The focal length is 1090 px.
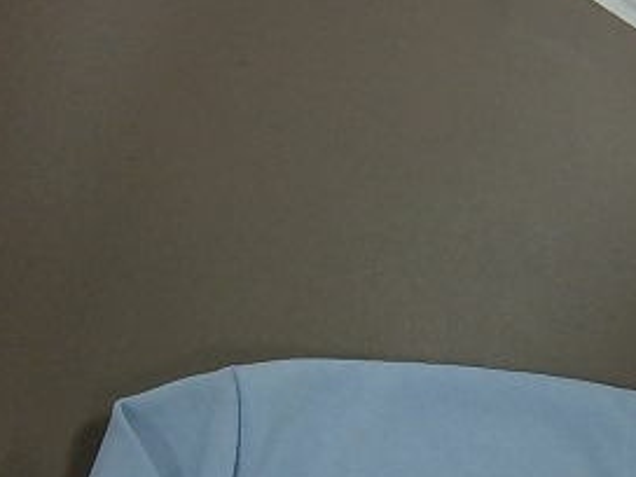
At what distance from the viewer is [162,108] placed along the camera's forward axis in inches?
13.48

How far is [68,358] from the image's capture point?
0.976 feet

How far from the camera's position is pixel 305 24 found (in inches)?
14.92

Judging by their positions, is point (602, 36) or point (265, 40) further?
point (602, 36)

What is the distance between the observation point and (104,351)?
30.2cm

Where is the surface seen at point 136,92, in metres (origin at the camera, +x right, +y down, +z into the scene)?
(-0.054, -0.044, 0.341)

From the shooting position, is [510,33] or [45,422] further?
[510,33]

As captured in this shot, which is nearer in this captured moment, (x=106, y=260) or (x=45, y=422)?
(x=45, y=422)

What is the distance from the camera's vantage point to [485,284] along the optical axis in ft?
1.188

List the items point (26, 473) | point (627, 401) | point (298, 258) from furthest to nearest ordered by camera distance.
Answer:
point (627, 401) → point (298, 258) → point (26, 473)

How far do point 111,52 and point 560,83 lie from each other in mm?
172

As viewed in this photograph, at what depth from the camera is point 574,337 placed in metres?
0.367

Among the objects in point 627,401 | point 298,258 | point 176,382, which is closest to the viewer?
point 176,382

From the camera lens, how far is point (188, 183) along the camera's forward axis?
334mm

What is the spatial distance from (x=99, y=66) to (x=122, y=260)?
6.3 cm

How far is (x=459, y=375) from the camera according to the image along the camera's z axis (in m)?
0.342

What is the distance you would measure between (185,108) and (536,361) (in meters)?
0.139

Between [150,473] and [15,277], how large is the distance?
6.4cm

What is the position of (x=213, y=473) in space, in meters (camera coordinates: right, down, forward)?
(-0.028, 0.064, 0.298)

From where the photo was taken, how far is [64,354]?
0.976ft

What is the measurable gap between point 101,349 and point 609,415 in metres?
0.169

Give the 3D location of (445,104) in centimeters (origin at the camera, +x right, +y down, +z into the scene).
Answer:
(4.5, -4.8, 38.9)

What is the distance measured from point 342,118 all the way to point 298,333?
0.081 metres
